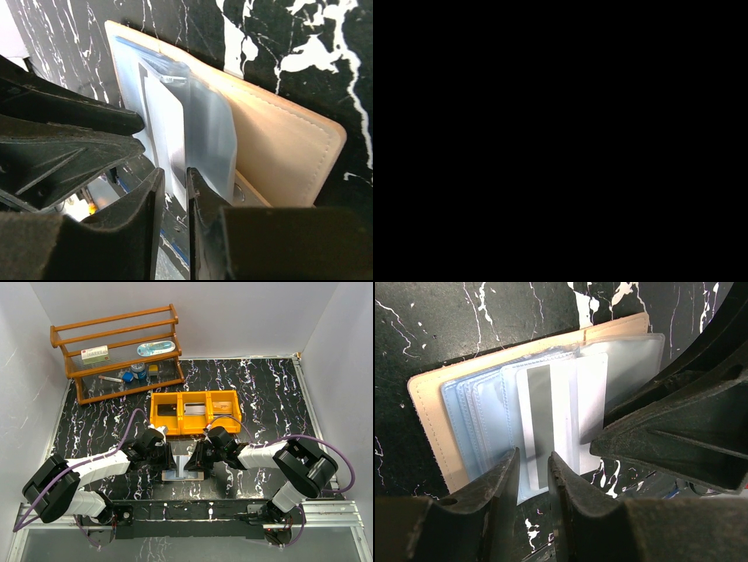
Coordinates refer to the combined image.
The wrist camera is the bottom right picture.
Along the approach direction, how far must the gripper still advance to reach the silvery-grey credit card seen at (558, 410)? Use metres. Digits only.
0.02
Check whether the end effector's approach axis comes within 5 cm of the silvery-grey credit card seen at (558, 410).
yes
